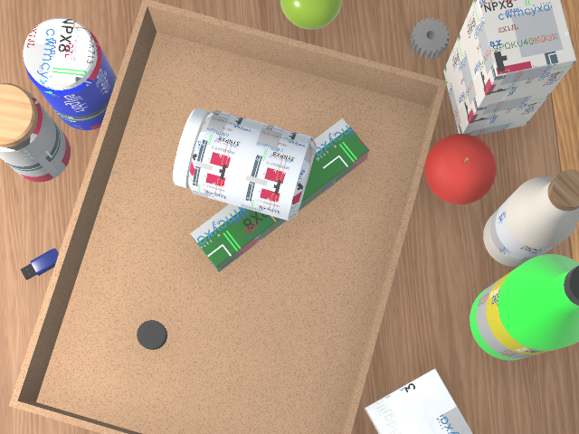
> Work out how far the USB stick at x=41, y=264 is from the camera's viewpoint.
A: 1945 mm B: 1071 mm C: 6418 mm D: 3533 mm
B: 1071 mm
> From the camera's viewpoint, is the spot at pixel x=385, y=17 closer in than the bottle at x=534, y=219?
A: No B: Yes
A: No
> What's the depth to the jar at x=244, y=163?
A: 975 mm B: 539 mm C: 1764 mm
A: 975 mm
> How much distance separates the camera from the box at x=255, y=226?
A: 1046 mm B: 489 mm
A: 1046 mm
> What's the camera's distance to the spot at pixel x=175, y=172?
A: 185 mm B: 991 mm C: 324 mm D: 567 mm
B: 991 mm
